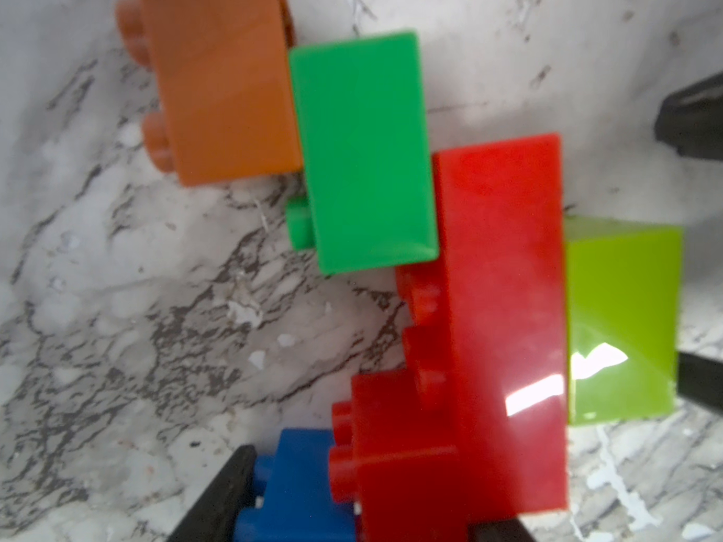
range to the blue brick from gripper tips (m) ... 0.032
